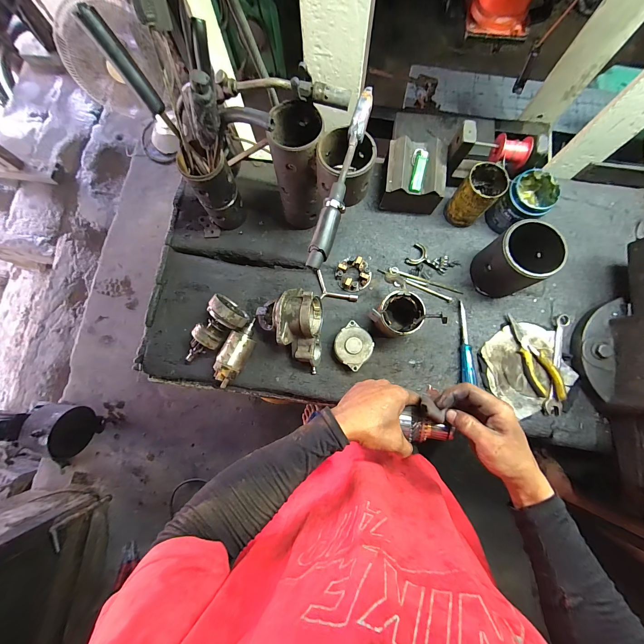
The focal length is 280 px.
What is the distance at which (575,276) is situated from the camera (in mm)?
623

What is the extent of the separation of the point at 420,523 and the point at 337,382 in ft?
0.969

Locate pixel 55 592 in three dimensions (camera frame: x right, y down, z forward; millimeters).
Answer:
(-1093, 1106, 1157)

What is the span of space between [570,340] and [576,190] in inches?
14.26

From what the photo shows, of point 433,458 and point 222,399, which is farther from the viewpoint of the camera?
point 222,399

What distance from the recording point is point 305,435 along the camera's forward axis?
1.155 feet

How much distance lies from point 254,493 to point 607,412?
2.191 ft

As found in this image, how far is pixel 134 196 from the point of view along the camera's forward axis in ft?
5.661

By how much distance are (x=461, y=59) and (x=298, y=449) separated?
250.4 centimetres

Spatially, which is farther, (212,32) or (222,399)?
(222,399)

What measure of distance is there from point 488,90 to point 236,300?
1.426m

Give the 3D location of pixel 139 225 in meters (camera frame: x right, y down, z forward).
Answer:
(-1.158, -0.613, 1.796)

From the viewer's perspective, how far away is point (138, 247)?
182.4cm

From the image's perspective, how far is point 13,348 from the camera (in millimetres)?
2015

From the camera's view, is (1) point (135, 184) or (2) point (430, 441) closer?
(2) point (430, 441)

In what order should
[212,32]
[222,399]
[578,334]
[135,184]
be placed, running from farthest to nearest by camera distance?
[135,184] → [222,399] → [578,334] → [212,32]

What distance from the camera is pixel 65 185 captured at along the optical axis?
6.629 feet

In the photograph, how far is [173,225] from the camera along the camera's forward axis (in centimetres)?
64.6

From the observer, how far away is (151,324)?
610 mm

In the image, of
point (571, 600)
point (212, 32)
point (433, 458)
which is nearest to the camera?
point (571, 600)

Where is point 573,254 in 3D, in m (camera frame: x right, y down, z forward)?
(0.567, -0.153, 0.635)

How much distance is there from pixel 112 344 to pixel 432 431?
5.502ft

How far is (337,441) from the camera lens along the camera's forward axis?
0.346 meters
